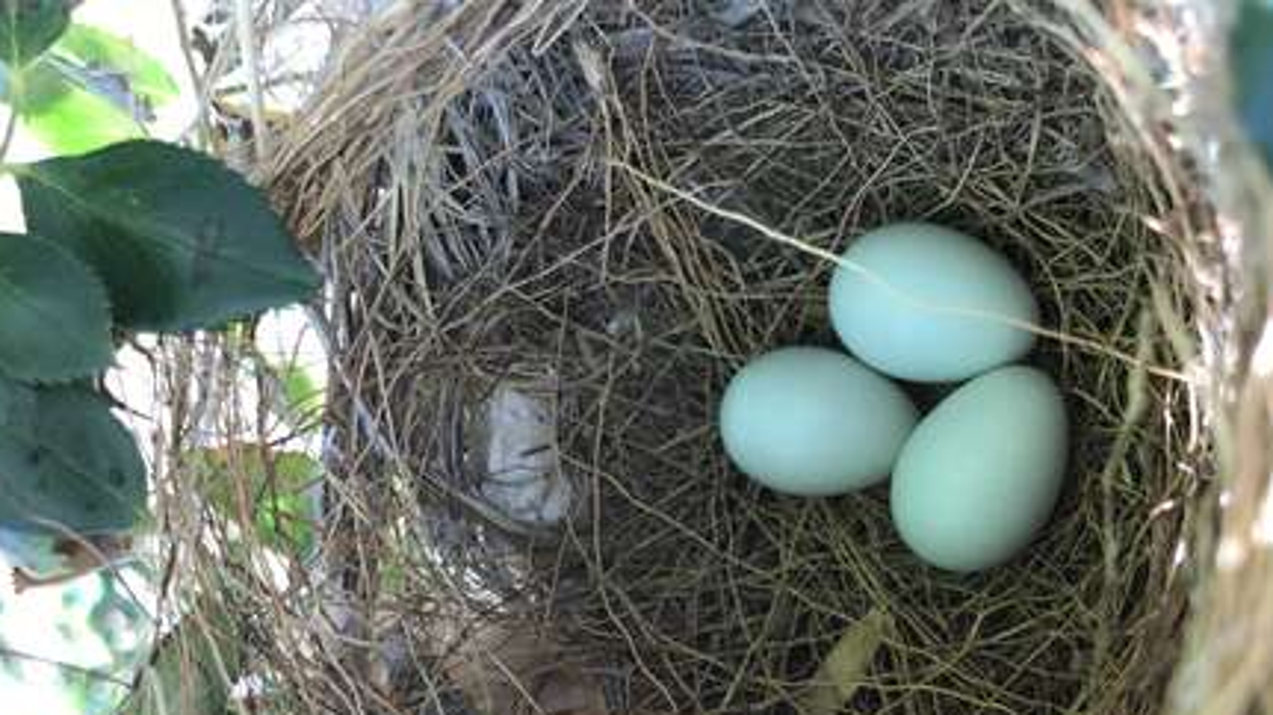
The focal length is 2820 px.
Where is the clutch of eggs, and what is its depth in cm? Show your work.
Location: (875, 423)
Opposite edges: (831, 314), (1047, 515)
Size in the image = sqrt((1047 - 831)**2 + (515 - 314)**2) = 295 px
True size ~ 2.7 cm
Depth = focal length * true size / size in the image = 2820 * 2.7 / 295 = 25.8 cm
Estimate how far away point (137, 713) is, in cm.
25.1
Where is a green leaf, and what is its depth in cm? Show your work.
Location: (166, 234)
Opposite edges: (16, 172), (314, 291)
Size in the image = sqrt((314 - 16)**2 + (291 - 172)**2) = 321 px
True size ~ 2.7 cm
Depth = focal length * true size / size in the image = 2820 * 2.7 / 321 = 23.7 cm
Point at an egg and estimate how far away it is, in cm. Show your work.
Location: (928, 302)
Opposite edges: (831, 285), (1035, 323)
Size in the image = sqrt((1035 - 831)**2 + (323 - 285)**2) = 208 px
True size ~ 1.9 cm
Depth = focal length * true size / size in the image = 2820 * 1.9 / 208 = 25.8 cm
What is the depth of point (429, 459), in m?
0.262
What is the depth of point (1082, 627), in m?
0.254
